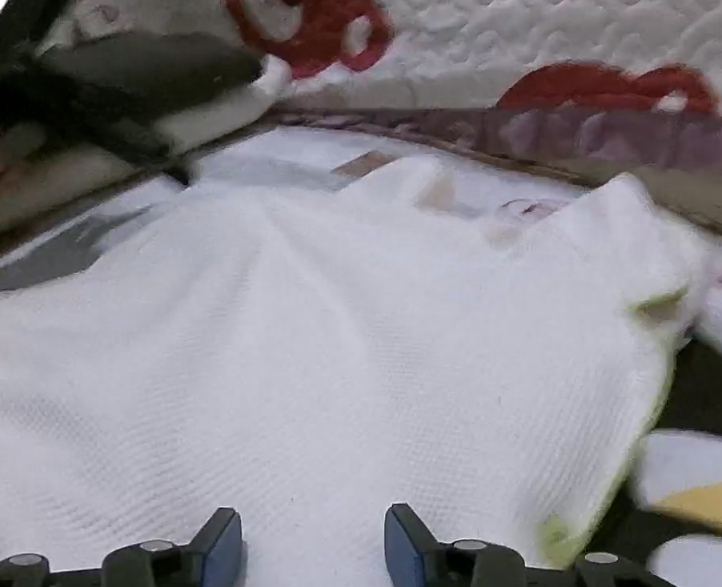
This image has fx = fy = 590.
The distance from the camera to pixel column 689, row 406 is 0.267 m.
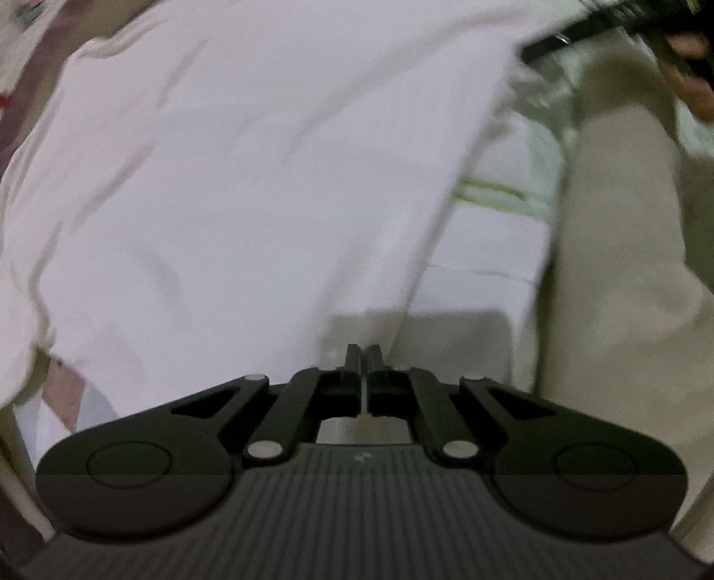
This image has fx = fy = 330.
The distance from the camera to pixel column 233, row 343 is 0.183 m.
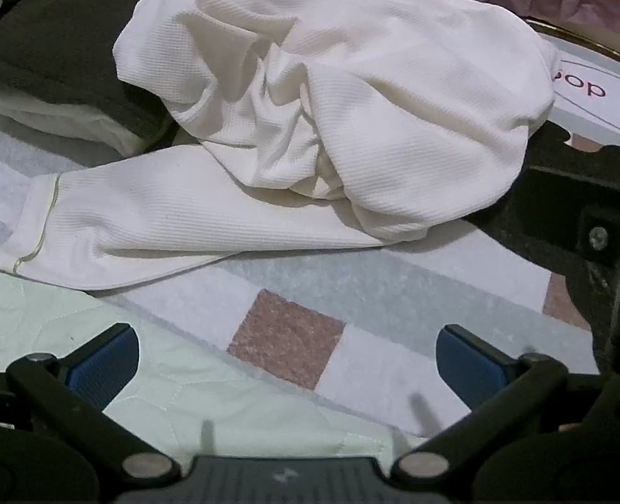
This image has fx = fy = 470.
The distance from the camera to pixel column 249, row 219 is 0.374 m.
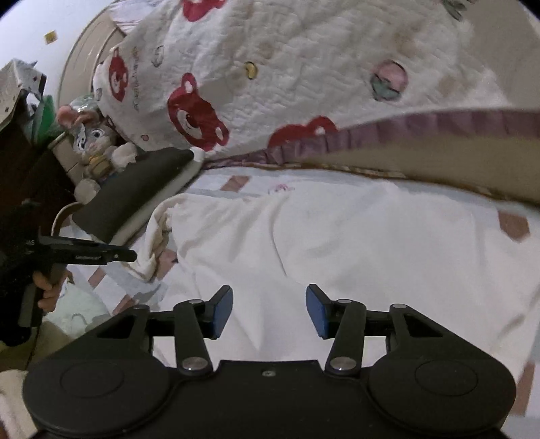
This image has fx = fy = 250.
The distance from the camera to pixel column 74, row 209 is 0.743 m.
